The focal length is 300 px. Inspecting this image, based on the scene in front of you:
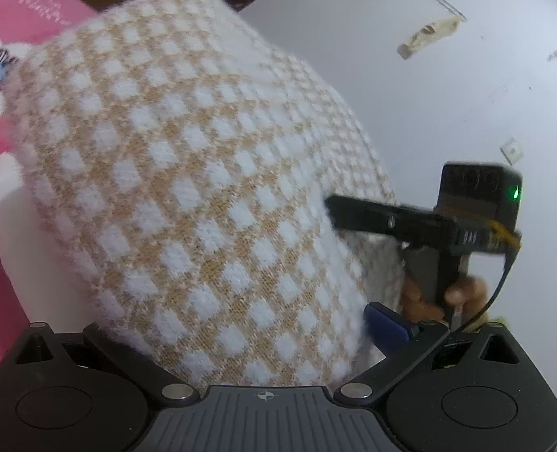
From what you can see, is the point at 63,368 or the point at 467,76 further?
the point at 467,76

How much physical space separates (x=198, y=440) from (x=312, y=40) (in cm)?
144.6

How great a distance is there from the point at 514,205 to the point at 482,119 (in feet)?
3.352

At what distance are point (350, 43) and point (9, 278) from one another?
1371 mm

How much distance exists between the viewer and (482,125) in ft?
3.005

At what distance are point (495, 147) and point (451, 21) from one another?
0.620 metres

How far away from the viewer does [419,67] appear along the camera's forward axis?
1.008 metres

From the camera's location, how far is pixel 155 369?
2.66 inches

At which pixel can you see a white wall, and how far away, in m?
(448, 101), 0.967 m

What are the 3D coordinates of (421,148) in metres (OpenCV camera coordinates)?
(0.524, -0.285, 0.999)

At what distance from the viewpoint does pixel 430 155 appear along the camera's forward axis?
986 millimetres

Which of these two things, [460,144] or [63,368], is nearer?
[63,368]

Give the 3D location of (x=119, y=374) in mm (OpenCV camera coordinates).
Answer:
(-42, 39, 65)

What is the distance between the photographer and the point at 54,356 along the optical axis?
0.059m

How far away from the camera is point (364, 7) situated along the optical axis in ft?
3.610

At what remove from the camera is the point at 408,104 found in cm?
102.2

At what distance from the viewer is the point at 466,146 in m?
0.939

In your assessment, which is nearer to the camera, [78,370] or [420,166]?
[78,370]
